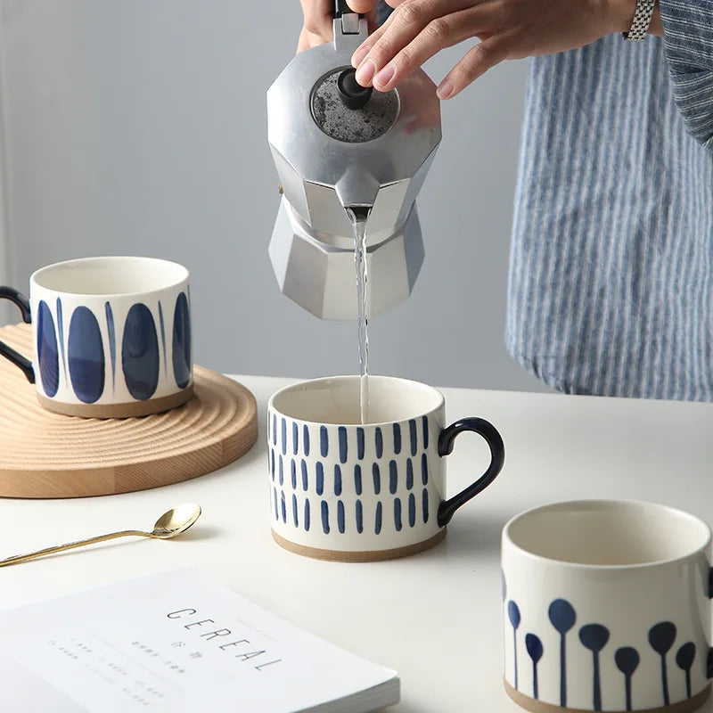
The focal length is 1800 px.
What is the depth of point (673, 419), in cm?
107.8
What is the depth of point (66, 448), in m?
1.00
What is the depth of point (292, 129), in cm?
93.2
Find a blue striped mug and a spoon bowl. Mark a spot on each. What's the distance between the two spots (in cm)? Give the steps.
Blue striped mug: at (365, 467), depth ≈ 86.5 cm
Spoon bowl: at (176, 520), depth ≈ 92.2 cm
Gap across the image ≈ 10.1 cm
Depth gap = 92.2 − 86.5 = 5.7 cm
Distance = √(gap across the image² + depth gap²) = √(10.1² + 5.7²) = 11.6 cm
